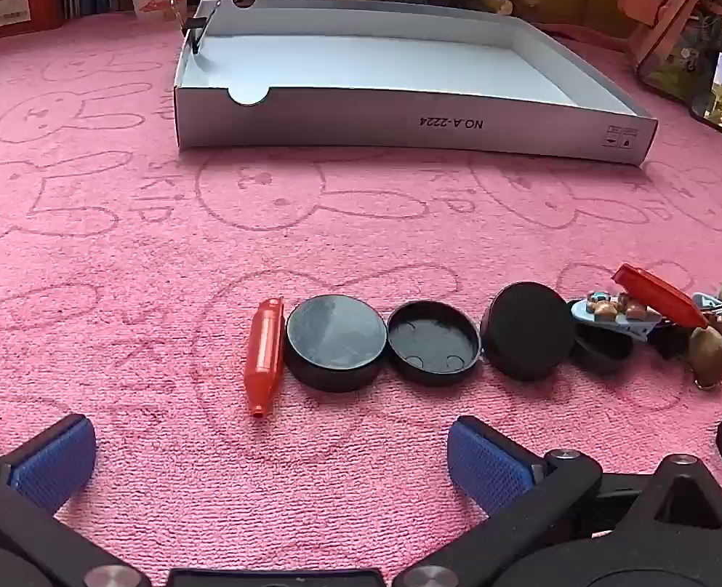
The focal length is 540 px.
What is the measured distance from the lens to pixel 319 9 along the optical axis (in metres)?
0.434

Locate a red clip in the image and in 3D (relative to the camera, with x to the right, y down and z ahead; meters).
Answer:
(657,286), at (0.116, -0.003, 0.188)

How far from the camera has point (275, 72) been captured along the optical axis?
0.360m

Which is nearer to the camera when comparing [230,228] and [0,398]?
[0,398]

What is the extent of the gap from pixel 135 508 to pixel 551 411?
136 mm

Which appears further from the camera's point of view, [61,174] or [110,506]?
[61,174]

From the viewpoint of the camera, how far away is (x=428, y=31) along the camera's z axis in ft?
1.515

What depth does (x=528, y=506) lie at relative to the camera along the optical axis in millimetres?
77

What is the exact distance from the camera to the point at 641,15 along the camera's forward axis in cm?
47.2

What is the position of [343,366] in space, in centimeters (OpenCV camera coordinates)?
(-0.5, 2.2, 16.6)

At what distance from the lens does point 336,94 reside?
0.867ft

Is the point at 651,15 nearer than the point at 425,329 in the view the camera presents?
No

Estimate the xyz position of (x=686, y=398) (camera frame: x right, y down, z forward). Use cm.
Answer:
(13.3, 4.1, 18.8)

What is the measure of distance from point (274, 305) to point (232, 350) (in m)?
0.021

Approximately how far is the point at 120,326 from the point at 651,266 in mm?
246

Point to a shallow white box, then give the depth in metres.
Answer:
(414, 124), 0.285 metres

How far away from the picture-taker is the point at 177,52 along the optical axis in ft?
1.293

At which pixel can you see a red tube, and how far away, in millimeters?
(265, 355), 164 millimeters

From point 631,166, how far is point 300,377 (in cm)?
28.5

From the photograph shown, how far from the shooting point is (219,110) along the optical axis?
0.258 m
